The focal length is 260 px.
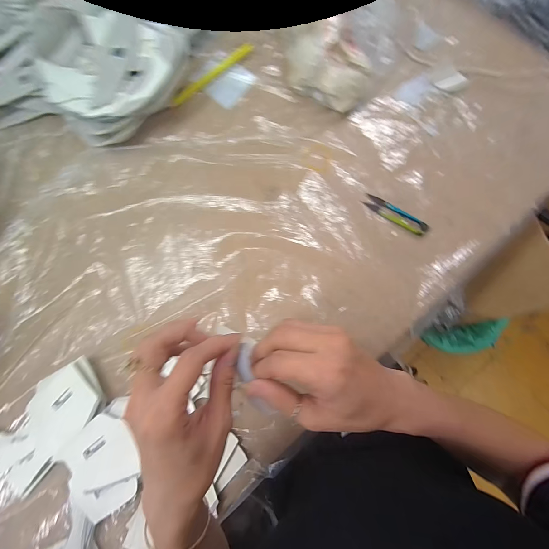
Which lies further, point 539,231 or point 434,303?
point 539,231

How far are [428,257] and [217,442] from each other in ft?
1.105

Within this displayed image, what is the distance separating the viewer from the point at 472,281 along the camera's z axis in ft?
2.388

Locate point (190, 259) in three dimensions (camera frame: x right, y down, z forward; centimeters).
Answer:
(-12.8, -2.3, 38.7)

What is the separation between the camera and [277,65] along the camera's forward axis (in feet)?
1.298

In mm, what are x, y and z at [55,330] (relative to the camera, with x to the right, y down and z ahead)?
(-340, 88, 396)

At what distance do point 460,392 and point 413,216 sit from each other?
973mm

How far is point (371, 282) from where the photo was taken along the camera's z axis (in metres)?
0.357

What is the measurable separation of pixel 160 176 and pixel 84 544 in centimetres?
51.6

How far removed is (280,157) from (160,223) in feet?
0.694

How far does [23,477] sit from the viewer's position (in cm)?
37.0

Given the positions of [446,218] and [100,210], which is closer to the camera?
[446,218]

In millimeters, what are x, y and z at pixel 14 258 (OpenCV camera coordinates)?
(-412, -25, 405)

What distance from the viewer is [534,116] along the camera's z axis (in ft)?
1.179

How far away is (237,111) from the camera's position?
40.3cm

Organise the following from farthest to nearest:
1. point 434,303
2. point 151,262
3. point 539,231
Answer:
point 539,231 → point 151,262 → point 434,303

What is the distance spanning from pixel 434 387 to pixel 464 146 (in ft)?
3.113

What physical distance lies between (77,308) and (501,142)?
673 millimetres

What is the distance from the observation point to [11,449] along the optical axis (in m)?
0.375

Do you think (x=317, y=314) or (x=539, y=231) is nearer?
(x=317, y=314)

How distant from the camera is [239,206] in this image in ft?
1.291

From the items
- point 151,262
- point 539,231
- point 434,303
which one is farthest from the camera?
point 539,231

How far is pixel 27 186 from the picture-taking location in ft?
1.354
